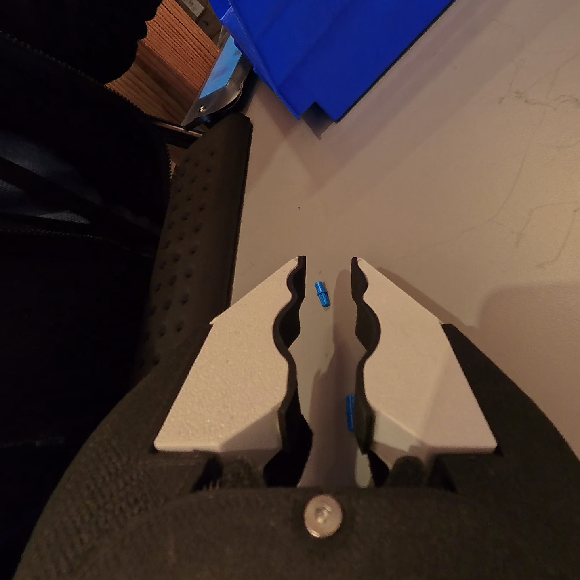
Prompt: What's the camera depth reading for the spot at pixel (291, 202), in meters?
Response: 0.246m

Prompt: depth of the spot at pixel (173, 462)
[meters]
Response: 0.063m

Prompt: Quick one: depth of the spot at pixel (143, 147), in meters?
Response: 0.355m

Prompt: Who's farther from the camera here, the spot at pixel (440, 159) or the spot at pixel (196, 408)?
Response: The spot at pixel (440, 159)

Prompt: I want to know how far the spot at pixel (515, 421) is from the camera. [meters]
Response: 0.062m

